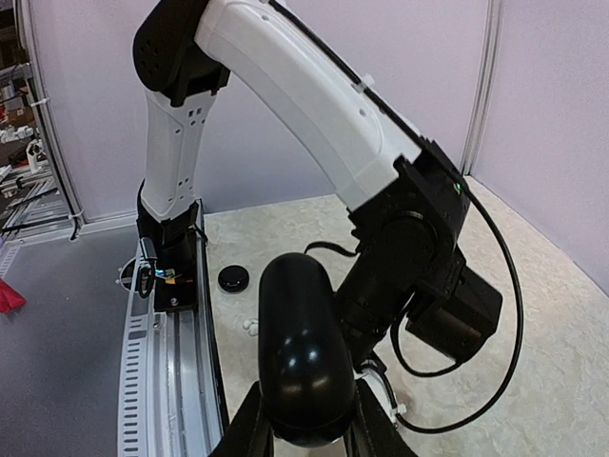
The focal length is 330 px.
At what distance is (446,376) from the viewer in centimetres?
36.3

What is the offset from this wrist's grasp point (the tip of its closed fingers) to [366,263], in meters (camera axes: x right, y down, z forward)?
(0.042, -0.027, 0.135)

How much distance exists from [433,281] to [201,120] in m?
0.273

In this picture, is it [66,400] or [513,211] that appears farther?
[513,211]

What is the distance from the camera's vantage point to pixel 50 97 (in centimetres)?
46.3

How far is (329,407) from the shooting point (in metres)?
0.066

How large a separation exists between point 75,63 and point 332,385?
675 millimetres

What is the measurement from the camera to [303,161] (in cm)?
71.1

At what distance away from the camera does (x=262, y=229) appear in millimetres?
616

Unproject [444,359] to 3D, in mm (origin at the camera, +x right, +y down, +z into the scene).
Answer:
(186, 177, 383)

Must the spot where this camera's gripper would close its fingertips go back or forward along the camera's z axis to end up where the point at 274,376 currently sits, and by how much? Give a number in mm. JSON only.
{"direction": "back", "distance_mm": 25}

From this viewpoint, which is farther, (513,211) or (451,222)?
(513,211)

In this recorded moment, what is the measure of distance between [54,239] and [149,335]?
0.401 metres

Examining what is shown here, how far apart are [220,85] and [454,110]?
670mm

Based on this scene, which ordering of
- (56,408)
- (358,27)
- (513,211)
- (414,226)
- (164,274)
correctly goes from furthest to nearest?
(513,211), (358,27), (164,274), (56,408), (414,226)

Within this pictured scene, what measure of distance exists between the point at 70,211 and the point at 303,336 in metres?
0.738

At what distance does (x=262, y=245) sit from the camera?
579 mm

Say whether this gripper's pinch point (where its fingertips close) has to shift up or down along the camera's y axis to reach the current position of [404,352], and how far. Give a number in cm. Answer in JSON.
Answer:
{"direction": "down", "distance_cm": 11.4}

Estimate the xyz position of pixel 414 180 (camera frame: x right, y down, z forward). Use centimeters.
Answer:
(6.4, -2.8, 18.4)

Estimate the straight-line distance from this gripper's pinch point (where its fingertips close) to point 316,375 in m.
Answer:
0.033

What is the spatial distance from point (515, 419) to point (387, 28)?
0.724 meters

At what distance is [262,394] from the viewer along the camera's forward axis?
0.071 m

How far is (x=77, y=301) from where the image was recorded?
1.463 ft

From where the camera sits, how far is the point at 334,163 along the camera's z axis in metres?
0.209

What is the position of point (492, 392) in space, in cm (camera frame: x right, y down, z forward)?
(24.1, 21.3, 33.4)

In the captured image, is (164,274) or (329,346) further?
(164,274)

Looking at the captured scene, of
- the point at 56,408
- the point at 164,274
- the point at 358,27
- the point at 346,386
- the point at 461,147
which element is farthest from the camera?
the point at 461,147
